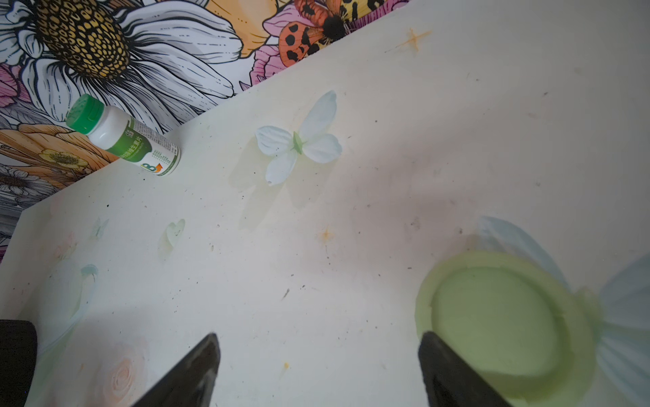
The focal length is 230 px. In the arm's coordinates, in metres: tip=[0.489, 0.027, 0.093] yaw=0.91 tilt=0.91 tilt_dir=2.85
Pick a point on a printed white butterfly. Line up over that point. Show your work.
Printed white butterfly: at (310, 141)
Spot straight below the gripper: (368, 327)
Gap right in the image ~ -0.050 m
Gap up in the image ~ 0.164 m
Image right, in the arm's axes = (cos(yaw), sin(yaw)) = (cos(0.91), sin(0.91)) = (0.614, 0.790)
Image up, in the arm's axes = (-sin(yaw), cos(yaw)) = (-0.790, 0.614)
Move = gap right * image right + gap up * image up = -0.050 * (0.614, 0.790) + 0.164 * (-0.790, 0.614) = (-0.160, 0.061) m
Target = tip + move = (0.489, 0.027) + (-0.160, 0.061) = (0.329, 0.088) m
Length of the move = sqrt((-0.160)**2 + 0.061**2) = 0.171 m
Already lined up (within 0.02 m)? 0.171 >= 0.02, so no
